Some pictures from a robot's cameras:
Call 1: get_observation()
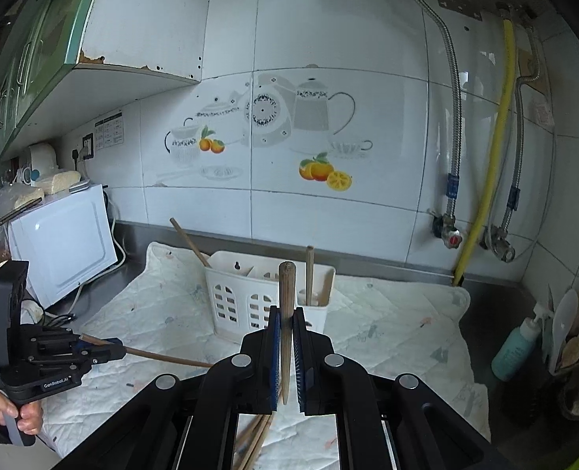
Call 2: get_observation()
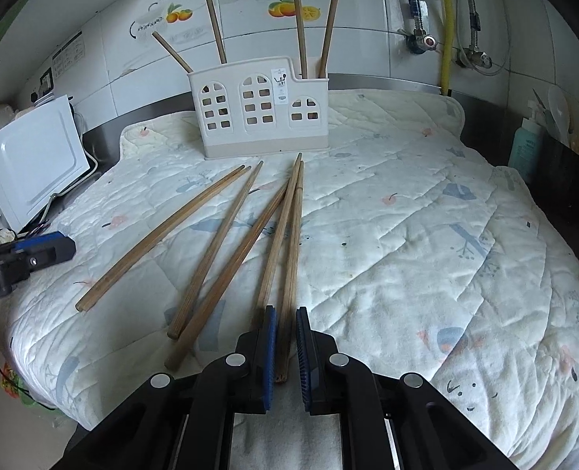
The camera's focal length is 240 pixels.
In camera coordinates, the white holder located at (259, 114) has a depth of 30.6 centimeters.
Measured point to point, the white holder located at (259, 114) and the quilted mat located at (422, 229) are 25.3 centimeters apart.
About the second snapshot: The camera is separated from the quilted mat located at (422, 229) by 17.7 centimeters.
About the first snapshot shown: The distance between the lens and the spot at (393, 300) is 44.5 centimeters.
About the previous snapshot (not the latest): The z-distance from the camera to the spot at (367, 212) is 44.6 centimeters.
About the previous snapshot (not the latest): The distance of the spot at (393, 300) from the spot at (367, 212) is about 18.2 centimeters.
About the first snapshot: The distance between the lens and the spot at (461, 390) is 26.1 centimeters.
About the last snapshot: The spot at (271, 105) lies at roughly 29.7 centimeters from the camera.
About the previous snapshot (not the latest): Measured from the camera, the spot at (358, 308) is 47.1 centimeters away.
